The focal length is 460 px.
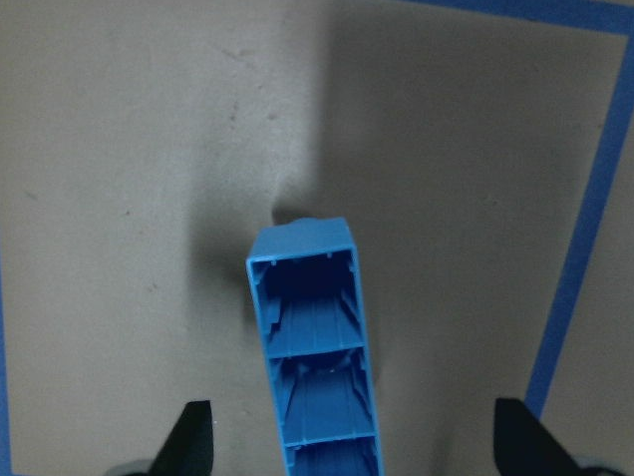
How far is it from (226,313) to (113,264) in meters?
0.050

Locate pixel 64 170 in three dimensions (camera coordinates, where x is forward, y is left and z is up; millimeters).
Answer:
(178, 97, 26)

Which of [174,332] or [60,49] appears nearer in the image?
[60,49]

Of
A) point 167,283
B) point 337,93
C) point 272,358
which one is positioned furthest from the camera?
point 167,283

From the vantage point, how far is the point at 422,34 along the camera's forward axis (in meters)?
0.166

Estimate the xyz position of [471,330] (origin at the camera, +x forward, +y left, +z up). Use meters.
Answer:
(0.199, -0.067, -0.040)

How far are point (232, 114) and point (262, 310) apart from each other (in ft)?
0.246

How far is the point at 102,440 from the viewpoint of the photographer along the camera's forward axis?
0.214 metres

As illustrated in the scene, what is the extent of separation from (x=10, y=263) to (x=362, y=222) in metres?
0.145

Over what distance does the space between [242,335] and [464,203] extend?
0.353 feet

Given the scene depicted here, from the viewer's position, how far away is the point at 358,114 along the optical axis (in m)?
0.174

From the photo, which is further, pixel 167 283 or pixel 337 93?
pixel 167 283

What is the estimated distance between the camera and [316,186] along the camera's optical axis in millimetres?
181

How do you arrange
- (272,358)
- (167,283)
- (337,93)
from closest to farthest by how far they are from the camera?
1. (272,358)
2. (337,93)
3. (167,283)

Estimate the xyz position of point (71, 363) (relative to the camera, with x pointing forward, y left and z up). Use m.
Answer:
(0.202, 0.107, -0.055)

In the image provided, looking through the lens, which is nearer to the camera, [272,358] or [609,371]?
[272,358]

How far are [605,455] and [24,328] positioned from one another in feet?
0.894

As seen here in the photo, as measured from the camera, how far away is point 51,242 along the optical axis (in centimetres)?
18.7

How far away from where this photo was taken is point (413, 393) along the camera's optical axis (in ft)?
0.683

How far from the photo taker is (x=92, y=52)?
0.545 ft

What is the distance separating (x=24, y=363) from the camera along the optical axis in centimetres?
20.2

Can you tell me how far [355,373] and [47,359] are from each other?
0.136 m

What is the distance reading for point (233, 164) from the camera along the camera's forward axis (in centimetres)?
17.8
